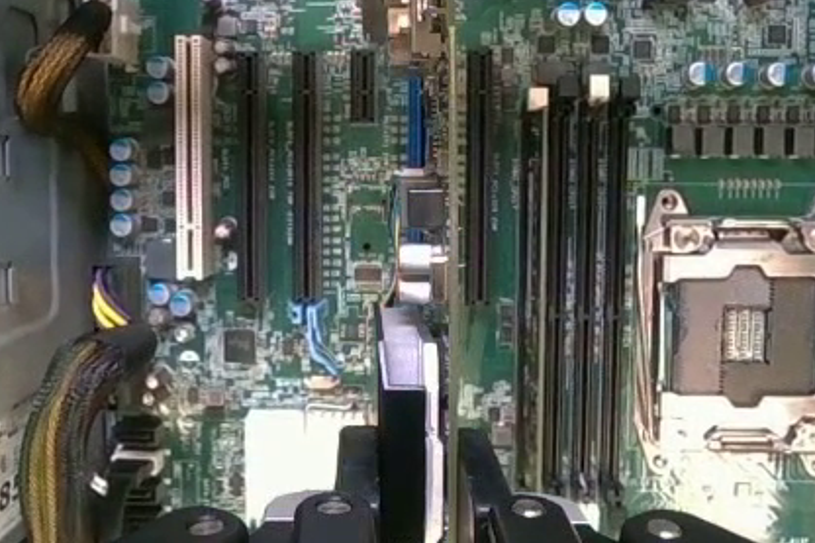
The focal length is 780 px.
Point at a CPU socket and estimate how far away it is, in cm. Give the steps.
Position in the image: (743, 334)
Edges: (745, 451), (748, 217)
Size in pixels = √((748 - 745)² + (451 - 217)²) = 234 px
Actual size ≈ 8.3 cm
Depth = focal length · actual size / size in pixels = 780 · 8.3 / 234 = 27.7 cm
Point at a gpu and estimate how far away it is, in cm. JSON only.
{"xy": [402, 361], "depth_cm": 15.5}
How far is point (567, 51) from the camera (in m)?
0.27
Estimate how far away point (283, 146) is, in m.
0.28
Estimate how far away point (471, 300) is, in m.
0.27
